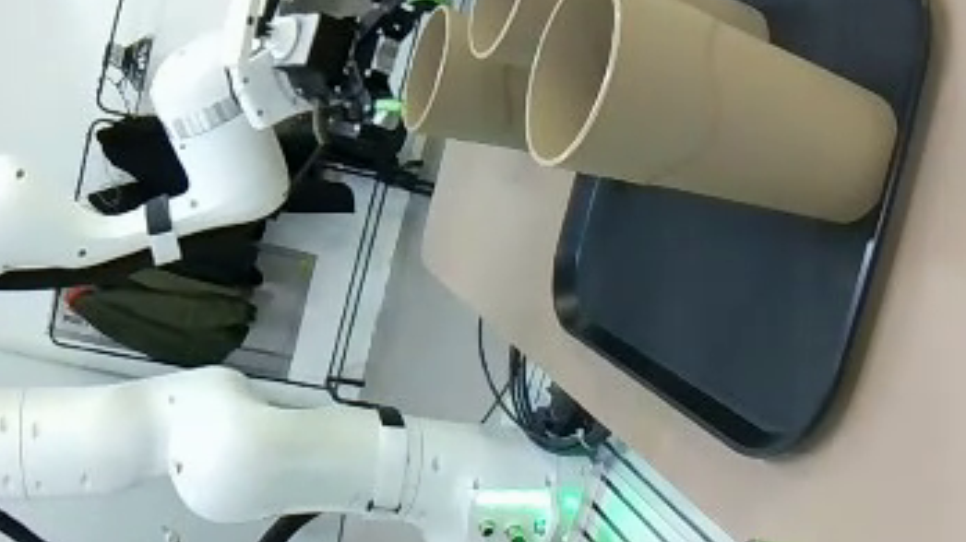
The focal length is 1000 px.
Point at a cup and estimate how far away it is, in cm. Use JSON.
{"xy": [651, 92], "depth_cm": 38.2}
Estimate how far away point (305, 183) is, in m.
4.060
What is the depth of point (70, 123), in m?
4.094
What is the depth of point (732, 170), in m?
0.415
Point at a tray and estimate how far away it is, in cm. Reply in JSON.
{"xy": [732, 308], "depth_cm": 54.3}
